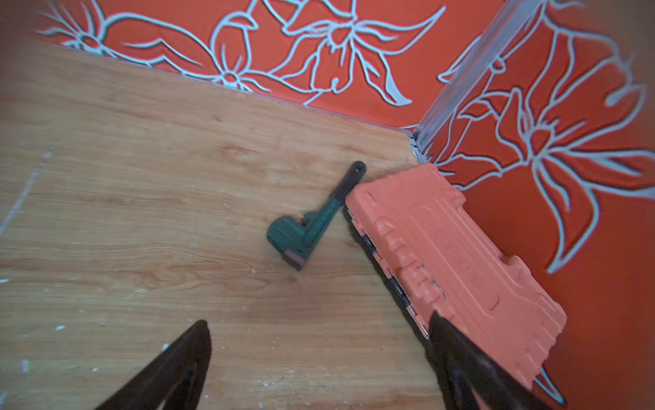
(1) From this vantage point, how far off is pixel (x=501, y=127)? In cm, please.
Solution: 35.7
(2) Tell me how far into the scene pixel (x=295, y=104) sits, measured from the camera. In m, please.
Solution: 0.464
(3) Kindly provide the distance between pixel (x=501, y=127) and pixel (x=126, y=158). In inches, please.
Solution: 21.0
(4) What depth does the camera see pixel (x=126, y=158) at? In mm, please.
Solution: 286
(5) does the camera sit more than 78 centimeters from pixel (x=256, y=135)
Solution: no
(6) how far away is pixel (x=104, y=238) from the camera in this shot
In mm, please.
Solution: 233
